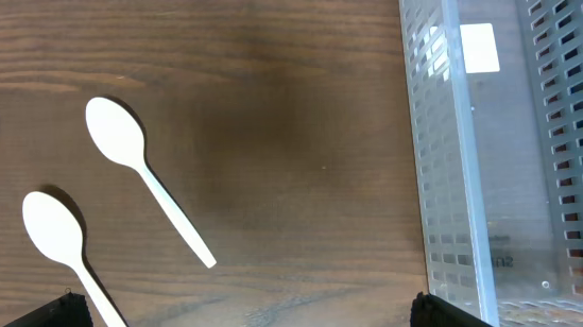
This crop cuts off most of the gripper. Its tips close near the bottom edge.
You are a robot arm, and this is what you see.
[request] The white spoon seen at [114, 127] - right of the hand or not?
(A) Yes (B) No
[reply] B
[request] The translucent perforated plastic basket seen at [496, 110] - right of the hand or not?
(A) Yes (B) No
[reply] A
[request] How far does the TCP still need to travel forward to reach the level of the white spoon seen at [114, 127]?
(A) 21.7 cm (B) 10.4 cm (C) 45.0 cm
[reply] A
